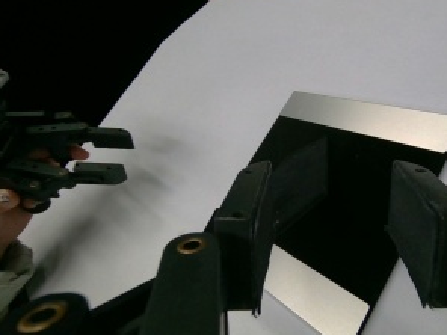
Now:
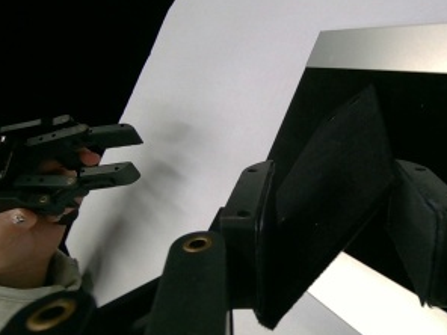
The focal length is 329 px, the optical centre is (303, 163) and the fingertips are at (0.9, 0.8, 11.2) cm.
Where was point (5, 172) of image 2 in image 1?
[2, 153]
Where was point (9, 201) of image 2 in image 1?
[0, 180]
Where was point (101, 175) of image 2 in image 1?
[93, 172]
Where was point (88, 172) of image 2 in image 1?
[81, 167]
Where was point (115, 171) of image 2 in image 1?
[107, 170]
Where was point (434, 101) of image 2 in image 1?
[364, 155]
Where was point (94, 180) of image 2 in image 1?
[85, 175]
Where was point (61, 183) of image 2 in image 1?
[53, 172]
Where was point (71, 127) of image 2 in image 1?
[71, 123]
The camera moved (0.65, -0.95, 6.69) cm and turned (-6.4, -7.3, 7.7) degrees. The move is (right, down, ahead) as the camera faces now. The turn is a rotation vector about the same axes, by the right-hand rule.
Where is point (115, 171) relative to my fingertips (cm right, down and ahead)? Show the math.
In image 1: (107, 170)
Lens distortion: small
With the camera's turn undone = (107, 170) rotated by (6.4, 7.3, -7.7) degrees = (160, 156)
Disparity in x = 160 - 115 = 45 px
Pixels from centre = 160 - 303 = -143 px
Depth = (focal length * move right - pixels from centre * move ahead) / disparity = (329 * 0.65 - (-143) * 6.69) / 45 = (213.85 - (-956.67)) / 45 = 1170.52 / 45 = 26.0 cm
Right of the camera = (x - centre x) * depth / focal length = (115 - 303) * 26.0 / 329 = -14.9 cm
Down from the camera = (y - centre y) * depth / focal length = (171 - 163) * 26.0 / 329 = 0.6 cm
From the fingertips = (right, down, depth) - fingertips = (-14.9, 0.6, 26.0) - (0.9, 0.8, 11.2) = (-15.8, -0.2, 14.8) cm
Between the fingers? no
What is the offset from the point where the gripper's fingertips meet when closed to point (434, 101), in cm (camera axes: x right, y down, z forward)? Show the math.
In image 1: (364, 155)
Lens distortion: small
With the camera's turn undone = (364, 155) rotated by (6.4, 7.3, -7.7) degrees = (405, 106)
Disparity in x = 405 - 434 = -29 px
Pixels from centre = 405 - 303 = 102 px
Depth = (focal length * move right - pixels from centre * move ahead) / disparity = (329 * 0.65 - 102 * 6.69) / (-29) = (213.85 - 682.38) / (-29) = -468.53 / (-29) = 16.2 cm
Right of the camera = (x - centre x) * depth / focal length = (434 - 303) * 16.2 / 329 = 6.5 cm
Down from the camera = (y - centre y) * depth / focal length = (101 - 163) * 16.2 / 329 = -3.1 cm
From the fingertips = (right, down, depth) - fingertips = (6.5, -3.1, 16.2) - (0.9, 0.8, 11.2) = (5.6, -3.9, 5.0) cm
Between the fingers? no
